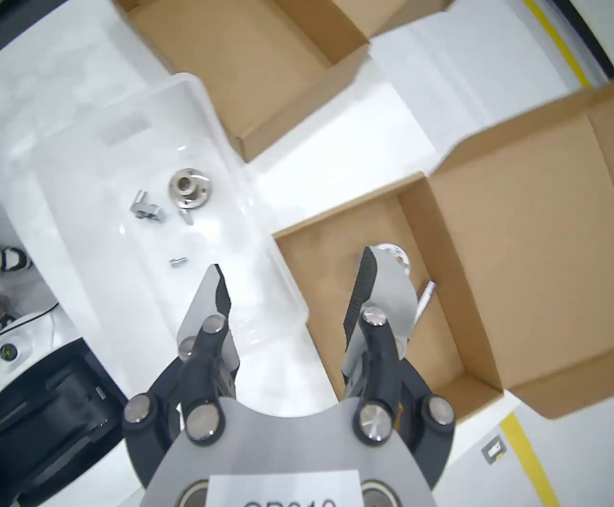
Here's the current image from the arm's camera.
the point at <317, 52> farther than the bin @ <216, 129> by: 9.3 centimeters.
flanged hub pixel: <189, 187>
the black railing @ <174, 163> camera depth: Not in this picture.
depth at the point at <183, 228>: 32.6 centimeters.
